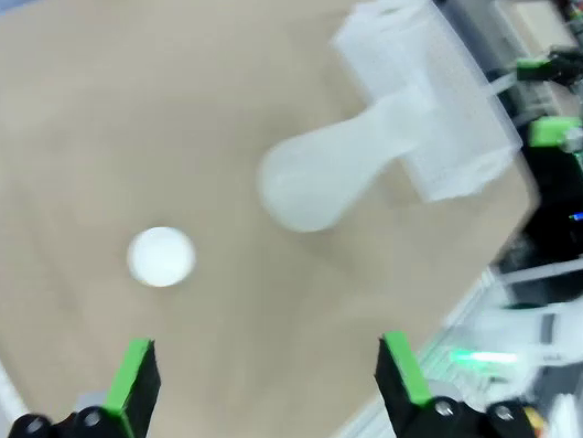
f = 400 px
1. camera to pixel column 244, row 331 distance pls
Reply in plain English.
From where the picture was taken, pixel column 244, row 331 is about 37.0 centimeters away.
2. What distance separates pixel column 111, row 288 from the camera? Reply in plain English.
From where the picture was taken, pixel column 111, row 288 is about 32.0 centimeters away.
3. Is pixel column 57, row 166 more in the foreground than pixel column 345, row 312? Return a boolean.
true
4. How far do you reckon pixel column 244, row 331 is from pixel column 57, row 166? Reply in plain English.
Measured in 3D, the distance from pixel column 244, row 331 to pixel column 57, row 166 is 23.6 centimeters.
5. Pixel column 240, row 204 and pixel column 240, row 222: distance? Reply in plain English.
Straight-line distance, pixel column 240, row 204 to pixel column 240, row 222: 1.9 centimeters.
6. need distance pixel column 111, row 288 to pixel column 492, row 39
Reply in plain English.
Going straight from pixel column 111, row 288 to pixel column 492, row 39 covers 364.4 centimeters.
